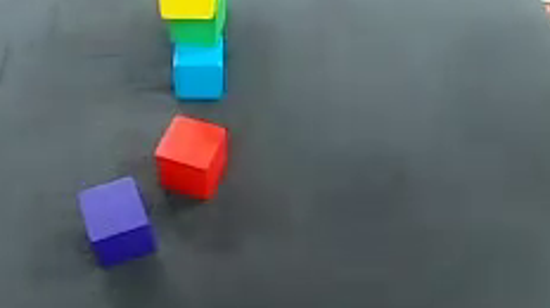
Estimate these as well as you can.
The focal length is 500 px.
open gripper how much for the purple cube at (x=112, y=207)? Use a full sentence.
To fit around the purple cube at (x=112, y=207), the fingers should spread 3.1 centimeters.
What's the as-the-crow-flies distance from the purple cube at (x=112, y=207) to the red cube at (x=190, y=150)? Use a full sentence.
distance from the purple cube at (x=112, y=207) to the red cube at (x=190, y=150) is roughly 5.2 centimeters
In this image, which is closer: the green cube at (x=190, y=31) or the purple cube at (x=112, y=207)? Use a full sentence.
Of the green cube at (x=190, y=31) and the purple cube at (x=112, y=207), the shallower in depth is the purple cube.
